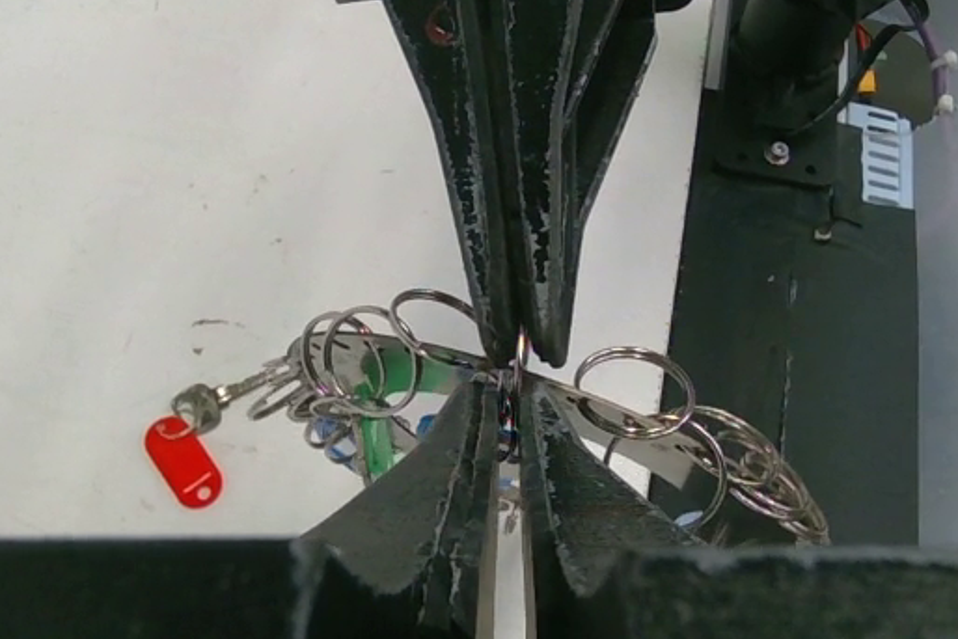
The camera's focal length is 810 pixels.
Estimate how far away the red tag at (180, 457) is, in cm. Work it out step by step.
True span ≈ 4.7 cm
Edge pixels: (157, 421), (209, 502)
Span in the image = √((209 - 157)² + (502 - 421)²) = 96 px
Distance = focal length × true span / span in the image = 810 × 4.7 / 96 = 39.7 cm
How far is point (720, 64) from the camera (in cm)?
49.7
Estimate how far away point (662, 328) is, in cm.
41.7
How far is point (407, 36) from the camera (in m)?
0.121
